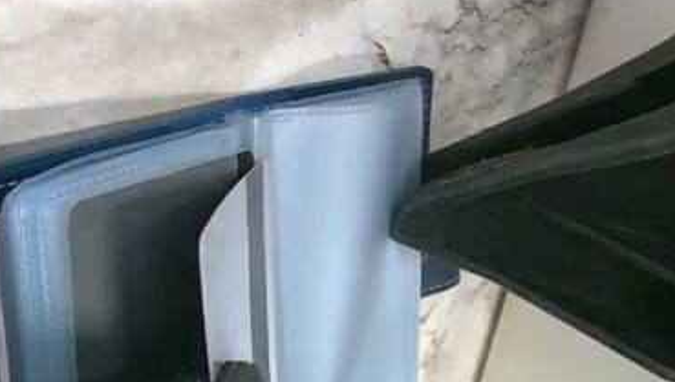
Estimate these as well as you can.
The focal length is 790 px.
(1) Estimate how far from the lens the spot at (580, 172) is.
[A] 0.33 metres
[B] 0.18 metres
Solution: B
(2) What depth would a depth sensor at the camera report for the spot at (209, 335)?
[A] 0.14 metres
[B] 0.25 metres
Solution: A
(3) What's the range from the camera to the spot at (213, 94)?
[A] 0.17 metres
[B] 0.77 metres
[C] 0.36 metres
[D] 1.66 metres
Solution: A
(4) Tell me the distance from the camera to the spot at (41, 245).
[A] 0.29 metres
[B] 0.12 metres
[C] 0.18 metres
Solution: B
